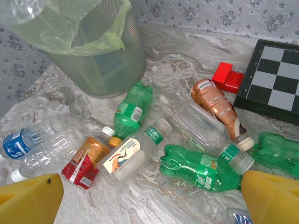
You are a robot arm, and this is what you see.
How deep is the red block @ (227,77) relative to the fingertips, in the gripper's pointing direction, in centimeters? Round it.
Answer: 35 centimeters
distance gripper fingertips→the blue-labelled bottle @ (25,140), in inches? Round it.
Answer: 17 inches
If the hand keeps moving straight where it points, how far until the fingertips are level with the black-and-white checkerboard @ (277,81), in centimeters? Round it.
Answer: 30 centimeters
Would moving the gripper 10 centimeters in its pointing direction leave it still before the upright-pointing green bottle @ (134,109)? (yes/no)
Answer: Yes
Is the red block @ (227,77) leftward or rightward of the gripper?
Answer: Right
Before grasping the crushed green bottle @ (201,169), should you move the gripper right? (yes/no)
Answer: Yes
